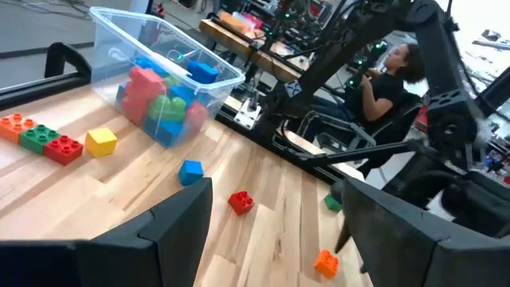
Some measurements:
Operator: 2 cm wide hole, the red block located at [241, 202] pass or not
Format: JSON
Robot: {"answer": false}
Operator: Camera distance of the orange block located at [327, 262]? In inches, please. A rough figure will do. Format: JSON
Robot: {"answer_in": 17}
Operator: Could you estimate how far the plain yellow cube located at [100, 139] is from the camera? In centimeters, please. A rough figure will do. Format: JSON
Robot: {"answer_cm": 38}
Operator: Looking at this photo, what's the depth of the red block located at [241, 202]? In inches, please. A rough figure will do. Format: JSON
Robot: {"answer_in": 17}
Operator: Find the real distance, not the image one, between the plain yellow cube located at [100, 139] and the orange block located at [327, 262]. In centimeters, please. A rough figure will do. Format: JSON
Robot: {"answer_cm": 40}
